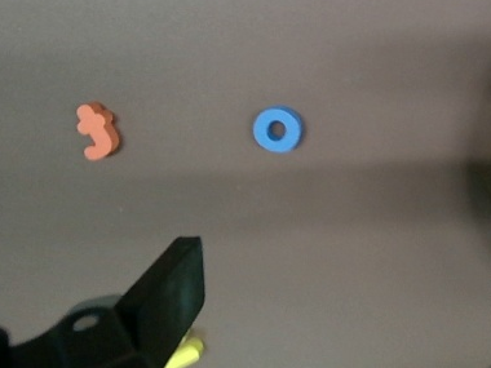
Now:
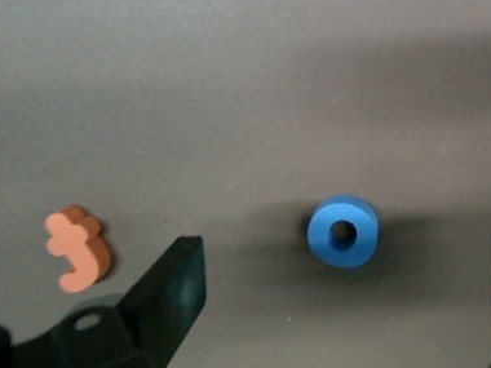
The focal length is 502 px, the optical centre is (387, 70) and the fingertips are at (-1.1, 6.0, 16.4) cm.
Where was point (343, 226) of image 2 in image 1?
[278, 124]
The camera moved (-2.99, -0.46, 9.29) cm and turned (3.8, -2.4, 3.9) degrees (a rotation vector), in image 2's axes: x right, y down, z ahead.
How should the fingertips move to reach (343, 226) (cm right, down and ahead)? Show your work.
In image 1: (278, 124)
Lens distortion: small
Without the rotation = (278, 124) rotated by (-3.8, 2.4, -3.9) degrees = (304, 164)
Parallax in y = 164 − 226 = -62 px
Pixels from centre = 164 − 70 = 94 px
Depth = (focal length × move down − pixels from centre × move ahead) ÷ parallax = (502 × (-0.46) − 94 × 9.29) ÷ (-62) = (-230.92 − 873.26) ÷ (-62) = -1104.18 ÷ (-62) = 17.8 cm
Right of the camera = (x − centre x) × depth ÷ focal length = (343 − 387) × 17.8 ÷ 502 = -1.6 cm
Down from the camera = (y − centre y) × depth ÷ focal length = (226 − 70) × 17.8 ÷ 502 = 5.5 cm
Offset = (right, down, depth) − fingertips = (-1.6, 5.5, 17.8) − (-1.1, 6.0, 16.4) = (-0.5, -0.5, 1.4) cm
Is that point where the fingertips would close? maybe
